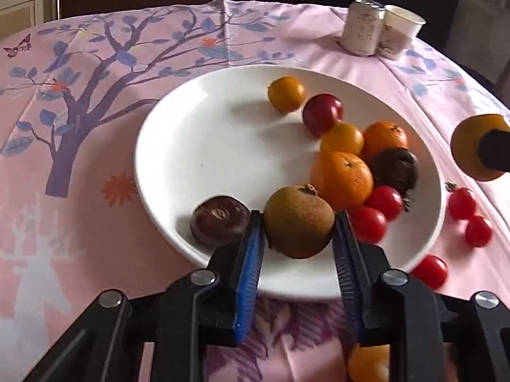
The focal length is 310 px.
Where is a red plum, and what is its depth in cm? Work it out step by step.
Position in the image: (323, 114)
Edge pixels: (304, 126), (338, 99)
Span in pixels = √((338 − 304)² + (126 − 99)²) = 43 px
Physical span ≈ 4.1 cm
Depth = focal length × physical span ÷ span in pixels = 310 × 4.1 ÷ 43 = 29.6 cm
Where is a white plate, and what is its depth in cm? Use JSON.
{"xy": [202, 136], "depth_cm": 26.7}
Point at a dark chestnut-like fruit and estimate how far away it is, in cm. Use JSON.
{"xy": [394, 166], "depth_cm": 24.2}
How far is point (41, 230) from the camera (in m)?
0.17
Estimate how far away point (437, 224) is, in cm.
20.8
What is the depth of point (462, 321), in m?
0.06
